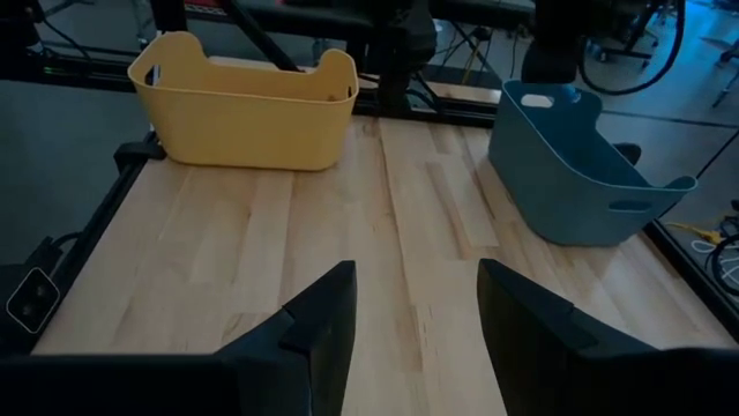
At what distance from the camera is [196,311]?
14.11 inches

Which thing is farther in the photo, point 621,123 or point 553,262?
point 621,123

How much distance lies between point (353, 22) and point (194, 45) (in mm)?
447

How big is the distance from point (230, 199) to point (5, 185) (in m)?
1.654

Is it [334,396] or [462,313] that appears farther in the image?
[462,313]

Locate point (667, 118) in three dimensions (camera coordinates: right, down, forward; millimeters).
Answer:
(2562, -792, 3235)

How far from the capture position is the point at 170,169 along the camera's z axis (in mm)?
499

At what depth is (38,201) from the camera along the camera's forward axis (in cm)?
146.4

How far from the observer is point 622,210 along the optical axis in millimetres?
456

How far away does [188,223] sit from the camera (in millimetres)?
436

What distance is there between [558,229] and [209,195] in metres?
0.451

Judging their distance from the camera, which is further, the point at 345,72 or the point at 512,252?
the point at 345,72

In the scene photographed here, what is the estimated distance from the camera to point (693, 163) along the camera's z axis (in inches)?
105.60

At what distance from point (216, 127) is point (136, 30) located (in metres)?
2.952

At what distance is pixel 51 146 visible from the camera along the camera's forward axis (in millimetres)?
1707

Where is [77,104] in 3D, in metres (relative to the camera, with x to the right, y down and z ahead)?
(-1.572, -0.559, 1.982)

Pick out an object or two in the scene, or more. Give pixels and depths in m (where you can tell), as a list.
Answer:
- teal bin (579, 173)
- yellow bin (249, 110): 0.448 m

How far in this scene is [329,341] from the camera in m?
0.074
